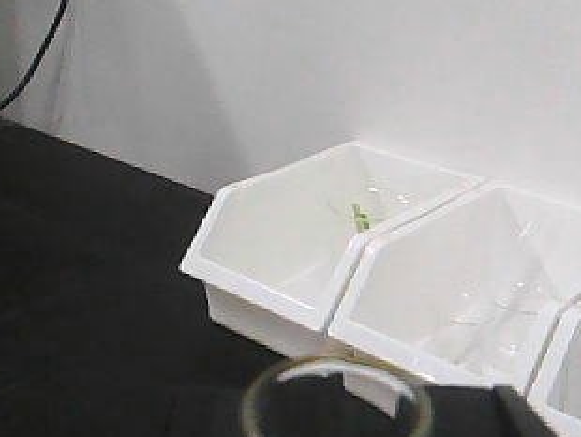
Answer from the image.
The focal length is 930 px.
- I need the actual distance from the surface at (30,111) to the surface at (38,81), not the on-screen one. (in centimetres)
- ~5.3 centimeters
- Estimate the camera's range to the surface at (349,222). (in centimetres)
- Roughly 90.9 centimeters from the viewpoint.
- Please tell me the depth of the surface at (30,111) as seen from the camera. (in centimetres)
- The surface at (30,111) sits about 128.9 centimeters away.
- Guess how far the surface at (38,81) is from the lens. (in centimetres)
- About 125.6 centimeters.
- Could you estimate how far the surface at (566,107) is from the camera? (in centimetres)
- Around 76.9 centimeters.
